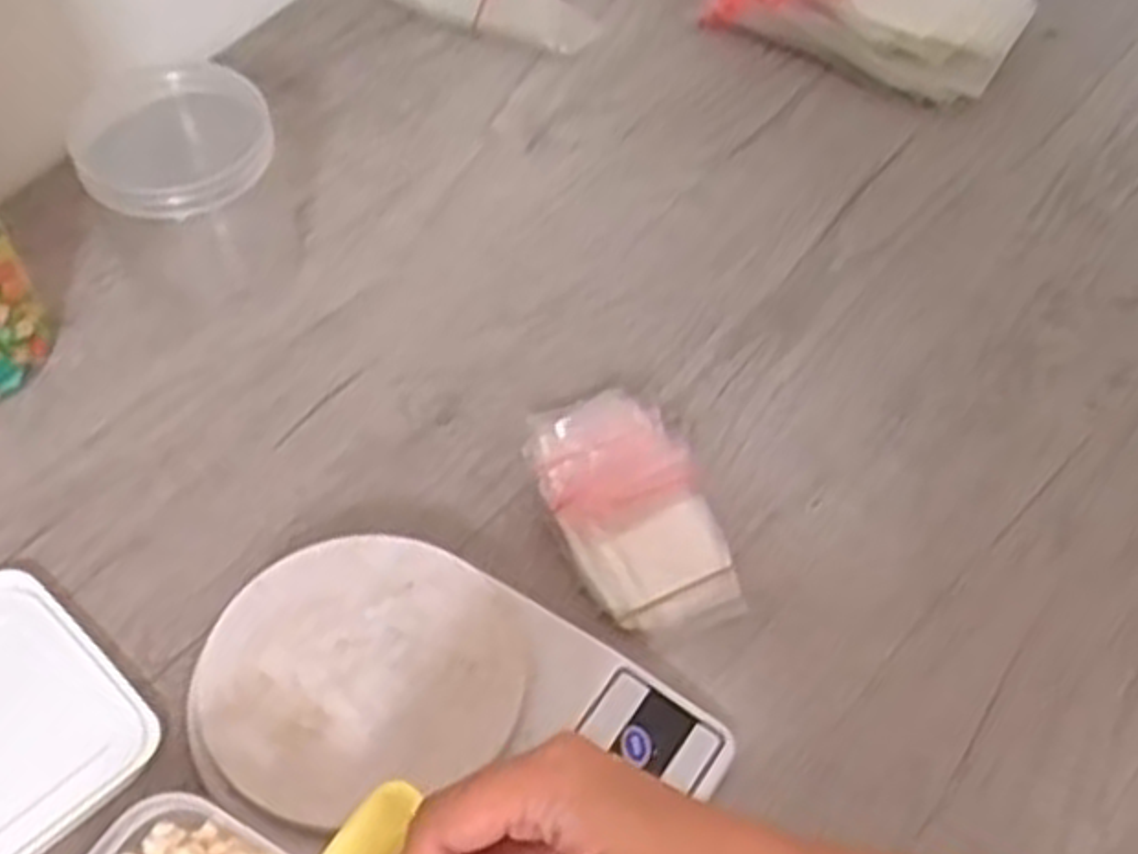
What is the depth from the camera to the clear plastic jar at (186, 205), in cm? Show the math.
Edges: (144, 71), (223, 309)
Actual span across the view ≈ 13.1 cm
Span in pixels = √((223 - 144)² + (309 - 71)²) = 251 px
Focal length ≈ 1280 px
Depth = focal length × actual span / span in pixels = 1280 × 13.1 / 251 = 66.8 cm
